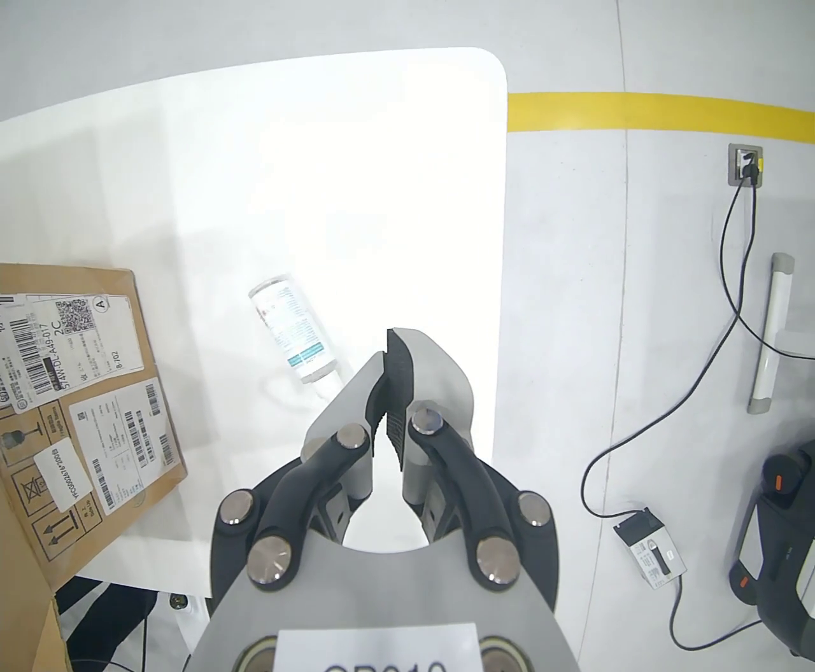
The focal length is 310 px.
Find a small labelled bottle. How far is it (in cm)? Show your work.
Location: (293, 336)
Edge pixels: (267, 280), (323, 377)
Size in pixels = sqrt((323 - 267)**2 + (377 - 280)**2) = 112 px
Actual size ~ 11.1 cm
Distance from the camera = focal length * actual size / size in pixels = 310 * 11.1 / 112 = 30.7 cm
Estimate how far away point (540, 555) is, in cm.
6.4
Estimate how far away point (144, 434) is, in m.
0.295
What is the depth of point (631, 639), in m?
1.040
